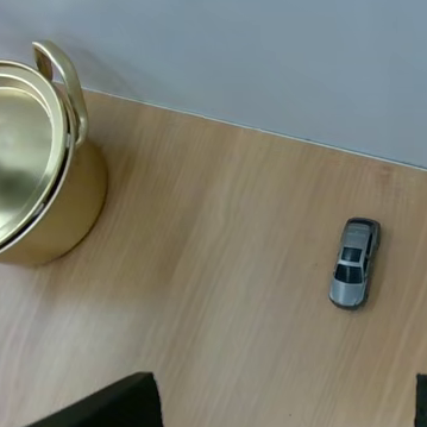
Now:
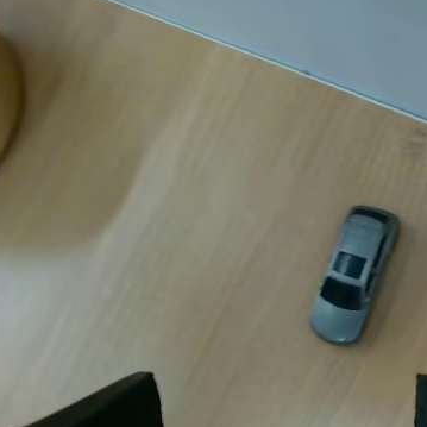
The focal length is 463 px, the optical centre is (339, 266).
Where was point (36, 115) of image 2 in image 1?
[118, 191]
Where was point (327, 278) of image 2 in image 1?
[338, 265]
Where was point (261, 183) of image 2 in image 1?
[284, 215]
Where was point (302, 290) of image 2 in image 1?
[321, 278]
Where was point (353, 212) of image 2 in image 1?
[349, 222]
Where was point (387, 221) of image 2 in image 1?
[372, 225]
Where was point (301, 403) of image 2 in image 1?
[330, 355]
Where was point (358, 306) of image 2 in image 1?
[360, 280]
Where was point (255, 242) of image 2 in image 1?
[285, 253]
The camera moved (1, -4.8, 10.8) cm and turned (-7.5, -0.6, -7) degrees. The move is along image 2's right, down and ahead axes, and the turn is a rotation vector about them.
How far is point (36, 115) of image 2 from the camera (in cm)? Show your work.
In image 1: (118, 191)
Lens distortion: too large to triangulate
Depth by eye ≈ 28.0 cm
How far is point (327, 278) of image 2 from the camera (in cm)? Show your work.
In image 1: (338, 265)
Lens distortion: small
With the camera's turn undone = (338, 265) rotated by (7.5, 0.6, 7) degrees = (347, 204)
Parallax in y = 204 − 278 = -74 px
Pixels from centre = 204 − 266 = -62 px
Depth = (focal length × move down − pixels from centre × move ahead) ÷ parallax = (463 × (-4.8) − (-62) × 10.8) ÷ (-74) = (-2222.4 − (-669.6)) ÷ (-74) = -1552.8 ÷ (-74) = 21.0 cm
